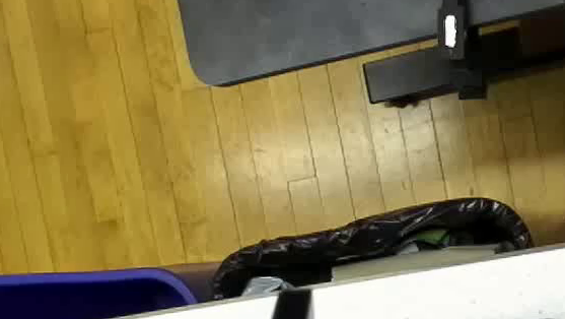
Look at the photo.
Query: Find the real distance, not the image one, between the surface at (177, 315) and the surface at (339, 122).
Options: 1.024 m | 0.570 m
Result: 1.024 m
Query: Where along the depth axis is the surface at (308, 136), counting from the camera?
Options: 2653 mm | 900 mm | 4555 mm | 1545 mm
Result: 1545 mm
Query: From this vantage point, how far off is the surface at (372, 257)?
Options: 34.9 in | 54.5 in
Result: 34.9 in
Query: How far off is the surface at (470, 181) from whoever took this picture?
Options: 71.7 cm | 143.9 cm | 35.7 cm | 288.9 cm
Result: 143.9 cm
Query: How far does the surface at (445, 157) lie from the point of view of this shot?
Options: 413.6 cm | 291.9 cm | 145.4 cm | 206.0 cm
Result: 145.4 cm
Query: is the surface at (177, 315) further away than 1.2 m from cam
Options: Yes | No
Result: No
